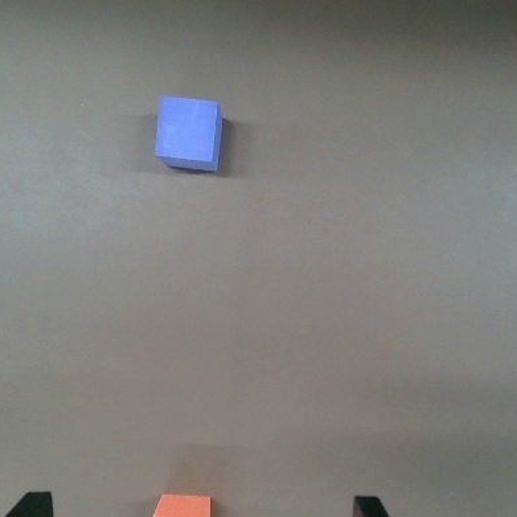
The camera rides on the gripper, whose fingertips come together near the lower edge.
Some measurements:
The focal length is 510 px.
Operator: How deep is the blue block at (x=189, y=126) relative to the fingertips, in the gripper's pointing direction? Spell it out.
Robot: Thirty-eight centimetres.
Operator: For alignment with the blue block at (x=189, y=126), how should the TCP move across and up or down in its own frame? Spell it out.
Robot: Left by four centimetres, up by twenty-one centimetres.
